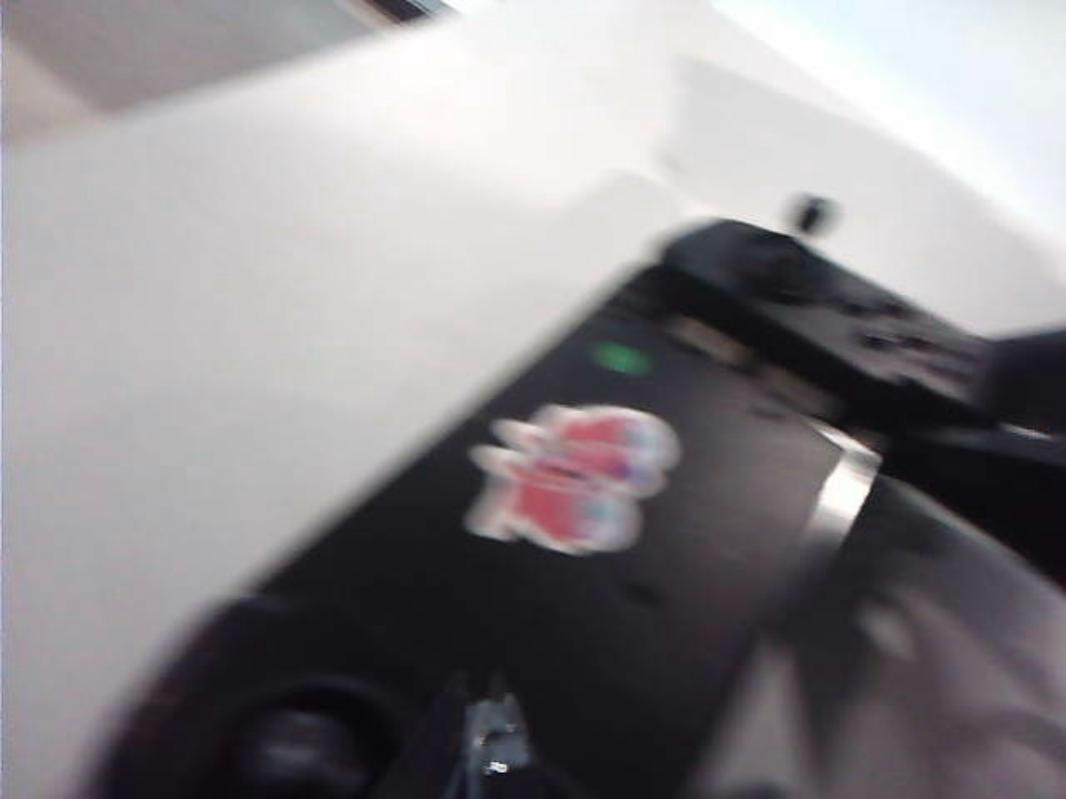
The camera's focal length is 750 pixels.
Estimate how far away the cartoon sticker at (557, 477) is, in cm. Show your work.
Real size: about 4.0 cm
Endpoints: (485, 472), (663, 485)
Apparent size = sqrt((663 - 485)^2 + (485 - 472)^2) = 178 px
Distance = focal length * real size / apparent size = 750 * 4.0 / 178 = 16.9 cm
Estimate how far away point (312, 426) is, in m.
0.18
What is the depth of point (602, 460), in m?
0.17
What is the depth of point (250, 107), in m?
0.24
